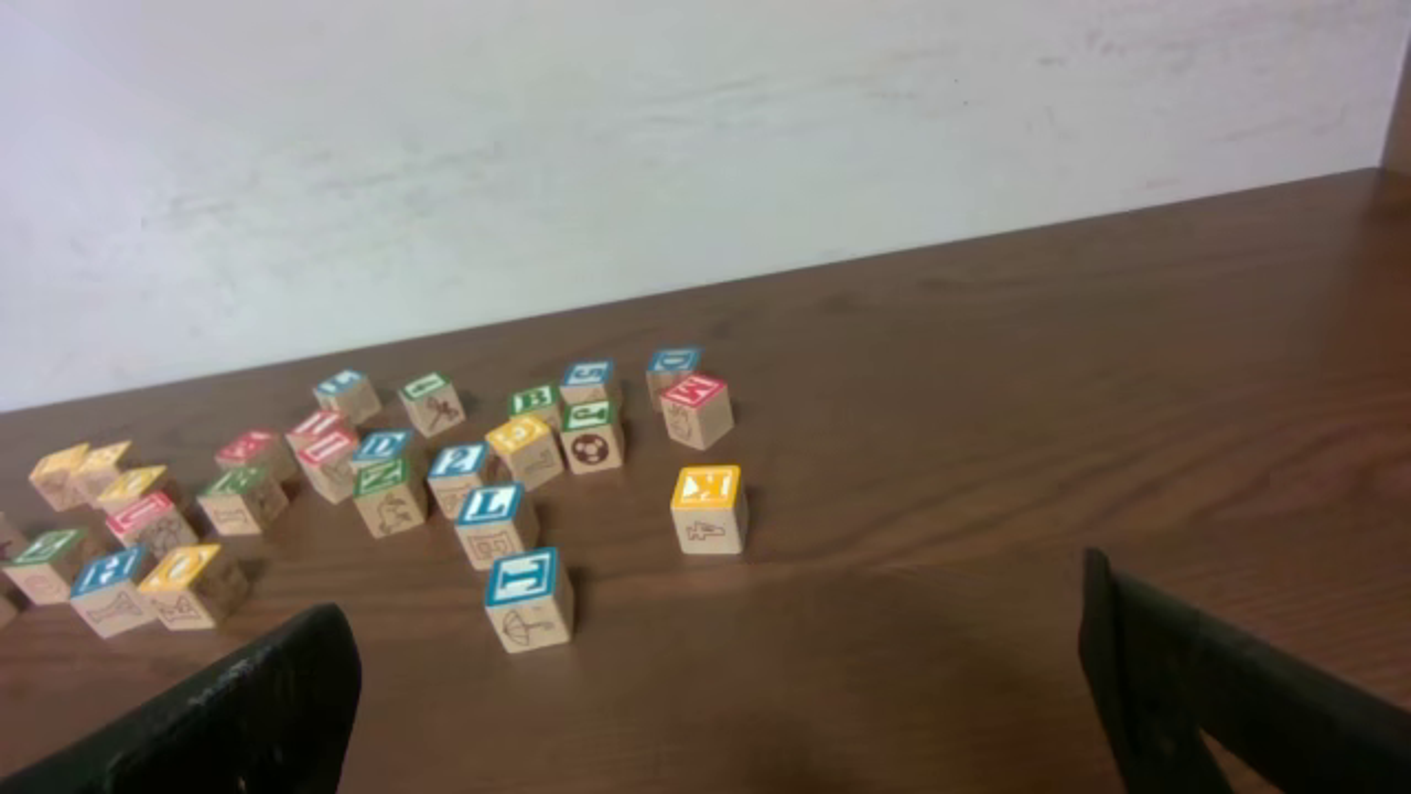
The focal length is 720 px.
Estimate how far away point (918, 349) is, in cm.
47.1
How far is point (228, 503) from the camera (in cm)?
41.4
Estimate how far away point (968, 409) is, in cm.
40.7
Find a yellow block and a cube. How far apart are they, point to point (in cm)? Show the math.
Yellow block: at (708, 484), depth: about 34.0 cm
Cube: at (111, 605), depth: about 36.2 cm
Gap across the image: about 31.2 cm
Depth gap = 36.2 - 34.0 = 2.2 cm
Total distance = sqrt(gap across the image^2 + depth gap^2) = sqrt(31.2^2 + 2.2^2) = 31.3 cm
